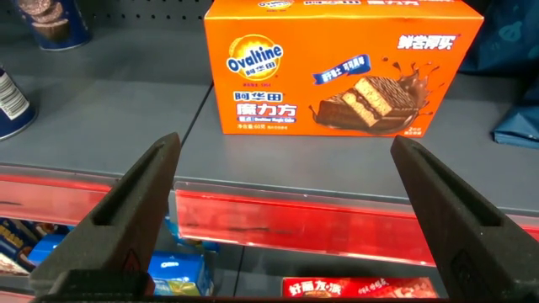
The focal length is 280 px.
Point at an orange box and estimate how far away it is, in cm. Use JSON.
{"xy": [332, 67], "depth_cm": 22.4}
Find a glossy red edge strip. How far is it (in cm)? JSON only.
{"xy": [373, 234], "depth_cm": 22.1}
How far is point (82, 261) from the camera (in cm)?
6.3
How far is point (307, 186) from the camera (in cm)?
22.9
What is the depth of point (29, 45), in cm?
41.2
